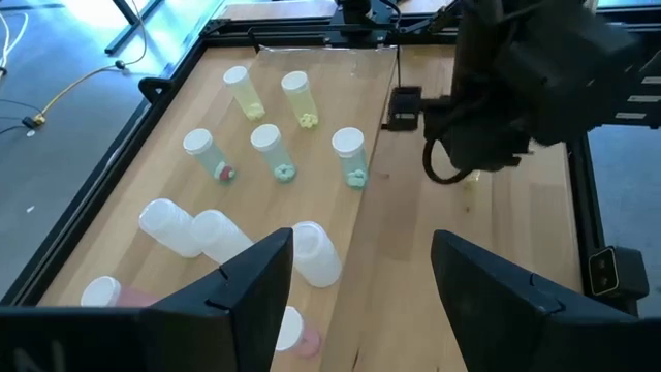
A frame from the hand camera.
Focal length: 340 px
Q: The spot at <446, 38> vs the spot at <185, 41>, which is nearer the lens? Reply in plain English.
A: That would be the spot at <446, 38>.
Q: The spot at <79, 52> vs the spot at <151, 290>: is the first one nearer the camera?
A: No
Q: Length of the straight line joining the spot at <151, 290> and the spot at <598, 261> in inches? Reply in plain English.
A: That's roughly 17.8 in.
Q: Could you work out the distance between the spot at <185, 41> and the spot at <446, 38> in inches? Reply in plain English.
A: approx 96.8 in
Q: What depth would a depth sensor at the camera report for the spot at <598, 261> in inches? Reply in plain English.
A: It's roughly 13.8 in from the lens.
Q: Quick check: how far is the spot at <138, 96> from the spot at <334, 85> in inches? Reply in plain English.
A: Approximately 90.2 in.
